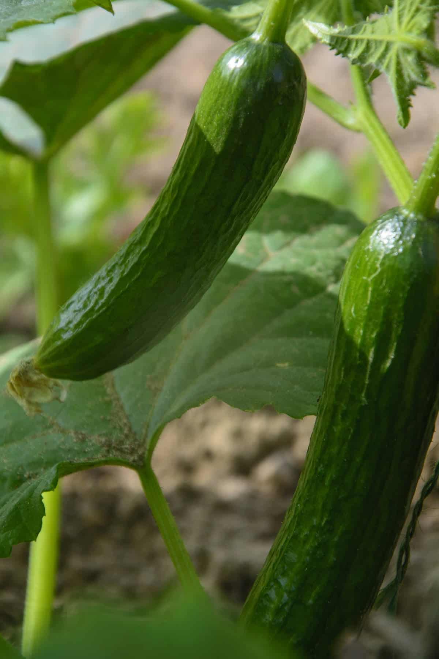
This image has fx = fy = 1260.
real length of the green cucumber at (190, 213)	14.7 cm
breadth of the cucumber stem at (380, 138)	0.8 cm
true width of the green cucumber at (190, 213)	3.1 cm
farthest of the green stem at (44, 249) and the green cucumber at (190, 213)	the green stem
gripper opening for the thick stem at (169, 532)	0.7 cm
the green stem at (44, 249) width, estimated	0.9 cm
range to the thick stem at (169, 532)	47.8 cm
